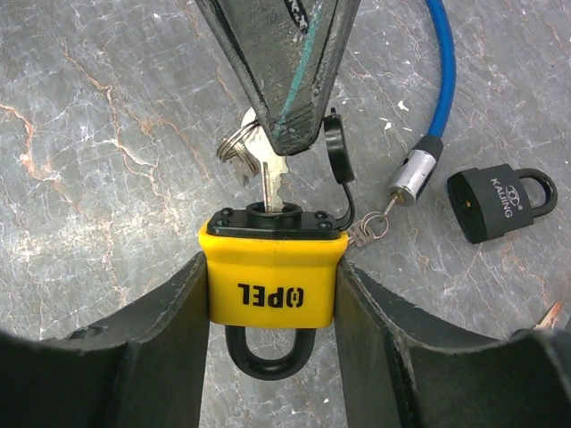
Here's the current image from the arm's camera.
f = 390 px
Would you say the black lock at column 492, row 209 is wider than 5 inches?

no

which way does the yellow lock at column 272, row 272 move in the image to get to the key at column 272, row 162, up or down?

up

Which way across the photo must the key be dragged so that it reaches the black lock at column 492, row 209? Answer right or left.

right

Moving the yellow lock at column 272, row 272 horizontally to reach the black lock at column 492, row 209: right or left?

right

